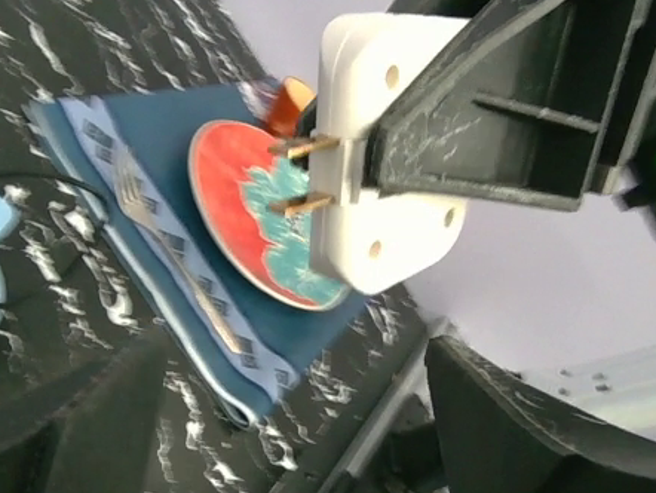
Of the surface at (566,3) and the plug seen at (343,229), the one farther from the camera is the surface at (566,3).
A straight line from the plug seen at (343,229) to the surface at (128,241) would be 14.0 inches long.
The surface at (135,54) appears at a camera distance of 23.1 inches.
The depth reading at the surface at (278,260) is 22.6 inches.
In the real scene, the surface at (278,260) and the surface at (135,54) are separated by 10.1 inches, point to point.
